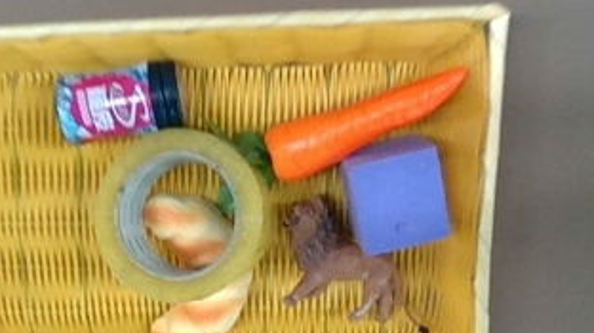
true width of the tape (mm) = 113
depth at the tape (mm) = 478
